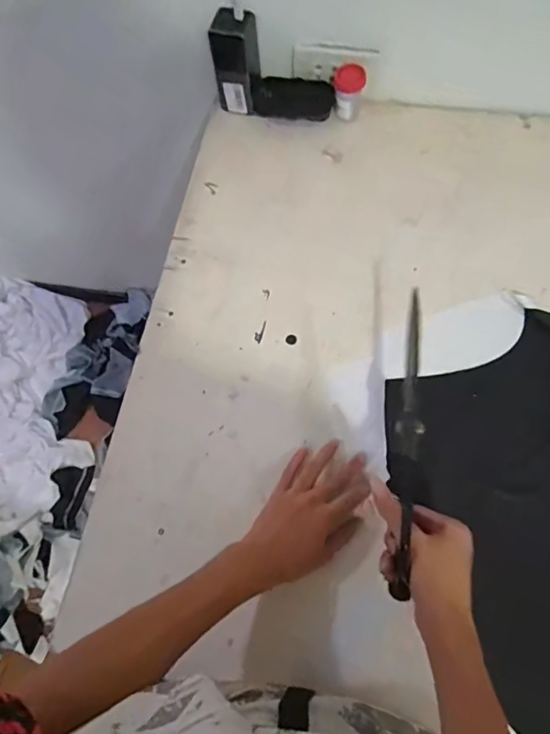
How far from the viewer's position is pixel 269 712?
0.409m

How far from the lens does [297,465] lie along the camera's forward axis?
575 mm

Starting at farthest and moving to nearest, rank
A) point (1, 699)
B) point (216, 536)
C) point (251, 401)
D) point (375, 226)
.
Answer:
point (375, 226) → point (251, 401) → point (216, 536) → point (1, 699)

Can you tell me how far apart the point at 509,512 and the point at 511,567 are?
0.056 m

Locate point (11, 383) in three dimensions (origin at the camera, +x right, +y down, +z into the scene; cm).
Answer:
(-77.6, 4.7, 151.3)

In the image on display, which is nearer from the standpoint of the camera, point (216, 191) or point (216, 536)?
point (216, 536)

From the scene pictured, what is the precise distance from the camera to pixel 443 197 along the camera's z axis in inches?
28.59

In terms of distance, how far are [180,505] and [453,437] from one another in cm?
32.3

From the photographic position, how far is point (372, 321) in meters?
0.650

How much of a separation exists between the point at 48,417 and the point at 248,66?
3.619ft

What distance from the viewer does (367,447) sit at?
590 millimetres

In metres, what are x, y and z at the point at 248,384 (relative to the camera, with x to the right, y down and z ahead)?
(-0.032, 0.021, 0.633)

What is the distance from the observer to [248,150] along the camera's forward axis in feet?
2.575

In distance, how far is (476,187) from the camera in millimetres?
734

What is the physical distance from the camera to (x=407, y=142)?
76.1cm

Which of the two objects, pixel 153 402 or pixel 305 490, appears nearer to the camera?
pixel 305 490

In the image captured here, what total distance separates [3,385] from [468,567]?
1.438 meters

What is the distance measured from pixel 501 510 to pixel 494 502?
1.1 centimetres

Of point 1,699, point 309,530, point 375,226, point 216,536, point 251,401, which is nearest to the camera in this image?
point 1,699

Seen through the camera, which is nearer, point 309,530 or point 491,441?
point 309,530

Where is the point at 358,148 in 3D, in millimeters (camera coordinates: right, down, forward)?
(124, -324, 764)

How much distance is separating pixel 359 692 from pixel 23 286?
154.5cm

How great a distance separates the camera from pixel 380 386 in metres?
0.616
